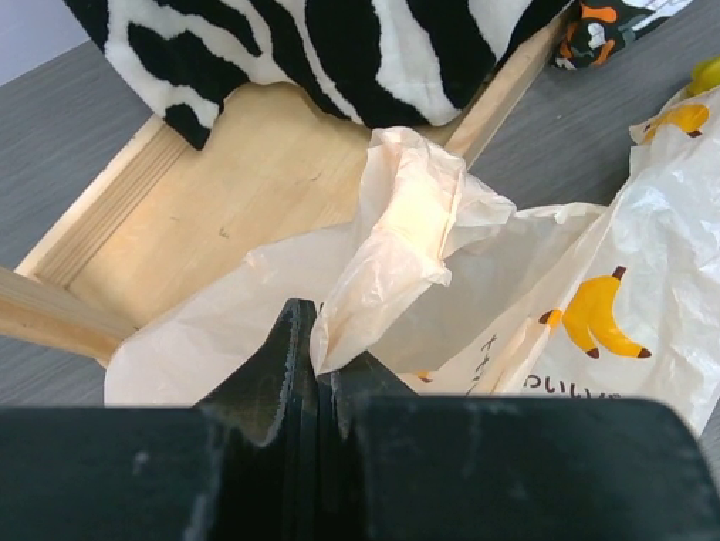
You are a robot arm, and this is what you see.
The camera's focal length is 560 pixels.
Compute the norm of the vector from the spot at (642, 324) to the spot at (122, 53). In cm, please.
33.7 centimetres
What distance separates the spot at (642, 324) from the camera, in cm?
26.2 centimetres
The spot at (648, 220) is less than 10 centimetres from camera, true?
no
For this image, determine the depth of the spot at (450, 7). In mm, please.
362 millimetres
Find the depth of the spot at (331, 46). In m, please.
0.393 metres
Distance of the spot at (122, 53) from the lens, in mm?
345 millimetres
